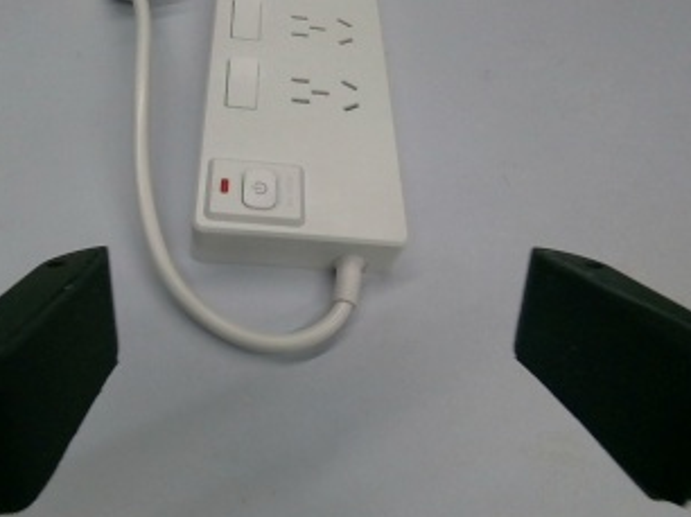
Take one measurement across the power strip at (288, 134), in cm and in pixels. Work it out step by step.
Real span ≈ 8.4 cm
Edge pixels: (204, 134), (394, 134)
Span in pixels = 394 - 204 = 190 px
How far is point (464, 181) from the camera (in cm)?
24.4
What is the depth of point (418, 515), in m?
0.17
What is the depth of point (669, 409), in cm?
7.1
